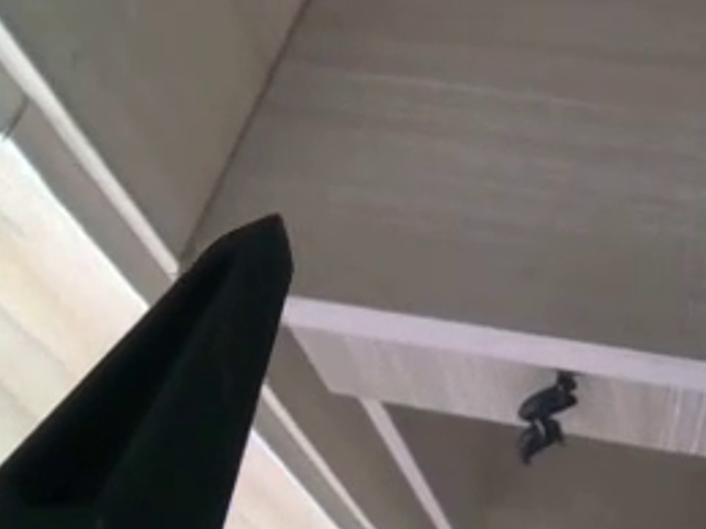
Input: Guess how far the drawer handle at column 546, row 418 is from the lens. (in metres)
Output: 0.382 m from the camera.
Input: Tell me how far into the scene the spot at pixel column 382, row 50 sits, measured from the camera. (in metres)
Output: Roughly 0.437 m.
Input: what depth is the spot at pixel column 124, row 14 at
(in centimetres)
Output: Around 33.4 cm.
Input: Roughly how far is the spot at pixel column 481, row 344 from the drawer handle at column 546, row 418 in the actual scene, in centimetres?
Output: The distance is about 5.4 cm.
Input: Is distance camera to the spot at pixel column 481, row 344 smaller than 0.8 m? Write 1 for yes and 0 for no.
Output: 1
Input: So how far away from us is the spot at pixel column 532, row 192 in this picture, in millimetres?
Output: I'd say 375 mm.
